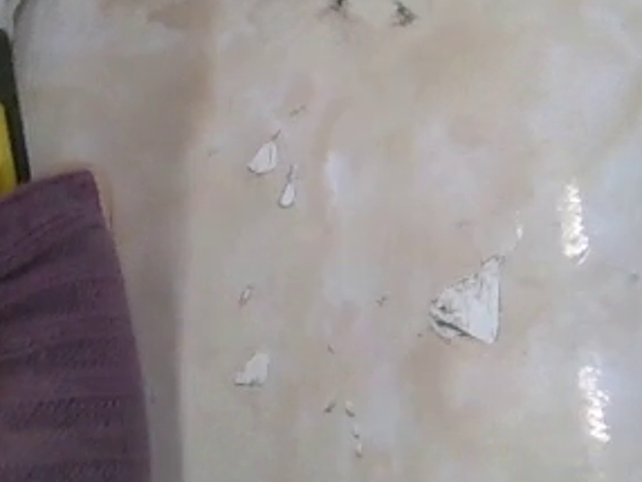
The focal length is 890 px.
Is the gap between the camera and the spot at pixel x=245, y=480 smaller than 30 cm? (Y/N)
Y
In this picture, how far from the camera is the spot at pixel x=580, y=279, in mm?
159 mm
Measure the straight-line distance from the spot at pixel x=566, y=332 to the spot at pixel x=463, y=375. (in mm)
19 mm
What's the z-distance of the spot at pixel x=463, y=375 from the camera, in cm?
15.8 cm
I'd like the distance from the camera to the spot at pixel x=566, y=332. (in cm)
15.5 cm
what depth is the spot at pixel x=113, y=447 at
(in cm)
15.1 cm
